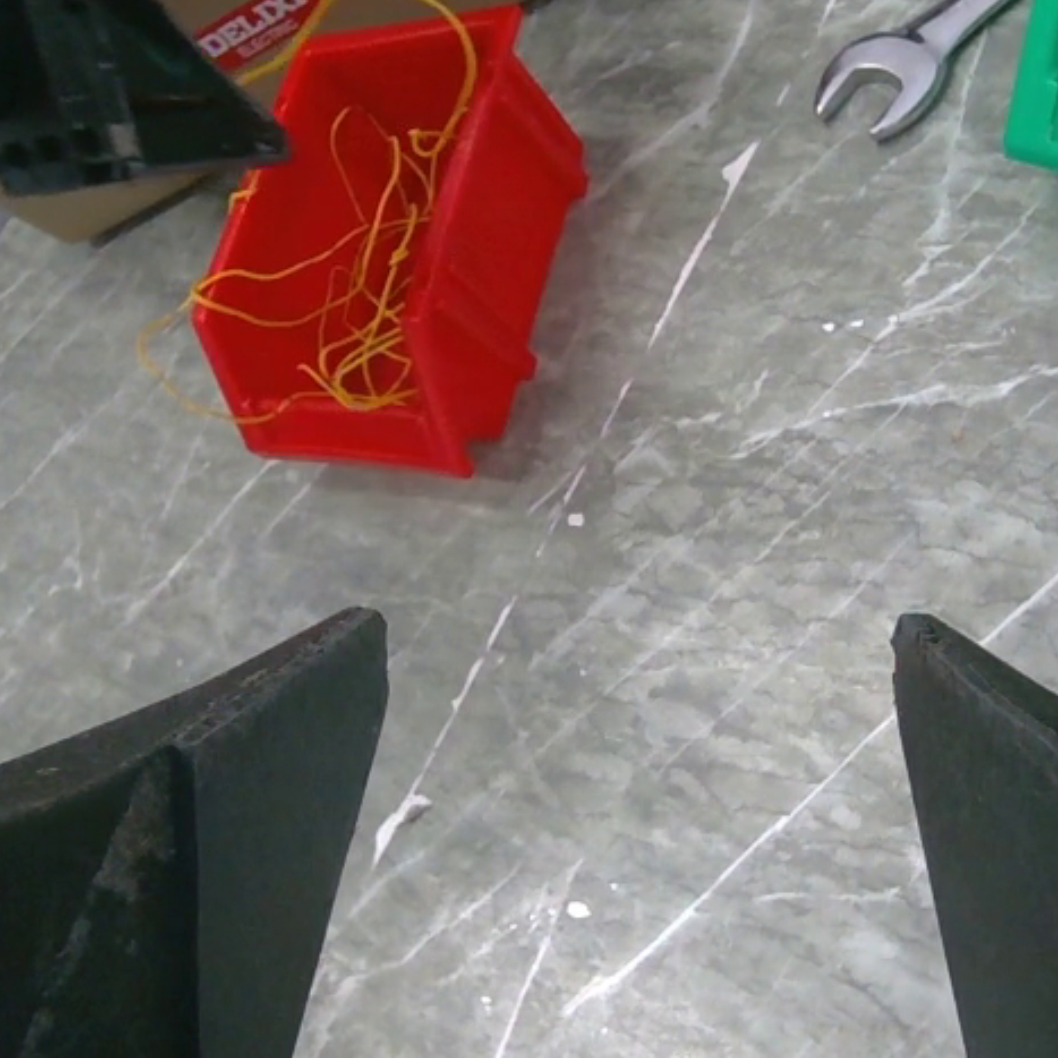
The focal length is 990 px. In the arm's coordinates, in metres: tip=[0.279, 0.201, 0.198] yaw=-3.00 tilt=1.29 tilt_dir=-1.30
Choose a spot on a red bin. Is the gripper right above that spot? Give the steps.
Red bin: pixel (370, 84)
Spot straight below the gripper: (897, 779)
Gap right in the picture ≈ -0.193 m
Gap up in the picture ≈ 0.299 m
Picture right, in the arm's axes = (cos(yaw), sin(yaw)) = (cos(-3.00), sin(-3.00)) = (-0.990, -0.141)
Picture up, in the arm's axes = (-sin(yaw), cos(yaw)) = (0.141, -0.990)
Move = gap right × picture right + gap up × picture up = -0.193 × (-0.990, -0.141) + 0.299 × (0.141, -0.990) = (0.233, -0.269) m
New position = tip + move = (0.279, 0.201) + (0.233, -0.269) = (0.512, -0.068) m
Length of the move = √(0.233² + (-0.269)²) = 0.356 m
Lined up (within 0.02 m)? 0.356 ≥ 0.02, so no
